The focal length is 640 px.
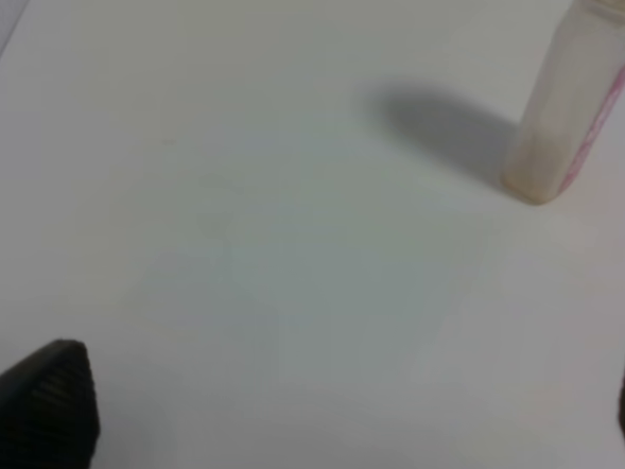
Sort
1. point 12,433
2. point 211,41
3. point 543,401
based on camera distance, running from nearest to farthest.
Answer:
1. point 12,433
2. point 543,401
3. point 211,41

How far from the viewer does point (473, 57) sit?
48.0 centimetres

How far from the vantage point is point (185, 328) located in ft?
1.104

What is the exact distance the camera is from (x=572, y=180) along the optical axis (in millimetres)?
398

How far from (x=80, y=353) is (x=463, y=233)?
0.960 feet

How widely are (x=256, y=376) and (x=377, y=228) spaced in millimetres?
116

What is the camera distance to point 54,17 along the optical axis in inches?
19.62

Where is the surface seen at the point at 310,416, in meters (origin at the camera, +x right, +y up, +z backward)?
(-0.001, -0.087, -0.310)

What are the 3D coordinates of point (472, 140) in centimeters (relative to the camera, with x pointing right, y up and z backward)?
(10.6, 6.2, -42.7)

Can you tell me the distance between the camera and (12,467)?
97mm

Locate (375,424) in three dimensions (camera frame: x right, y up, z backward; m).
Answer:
(0.030, -0.091, -0.308)

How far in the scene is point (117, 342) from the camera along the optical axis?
1.086 ft

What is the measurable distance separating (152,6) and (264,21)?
0.294 ft

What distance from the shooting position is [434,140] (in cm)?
42.6

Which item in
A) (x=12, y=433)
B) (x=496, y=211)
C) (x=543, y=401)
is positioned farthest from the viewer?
(x=496, y=211)

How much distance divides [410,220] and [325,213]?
0.051 meters

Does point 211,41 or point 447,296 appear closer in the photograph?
point 447,296

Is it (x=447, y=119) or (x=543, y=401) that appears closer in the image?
(x=543, y=401)

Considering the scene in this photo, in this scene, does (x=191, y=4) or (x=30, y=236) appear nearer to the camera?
(x=30, y=236)

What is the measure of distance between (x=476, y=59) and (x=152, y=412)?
1.107 ft

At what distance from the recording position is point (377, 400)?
31.5cm

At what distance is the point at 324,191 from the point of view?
1.303 feet

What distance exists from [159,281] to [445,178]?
7.31 inches
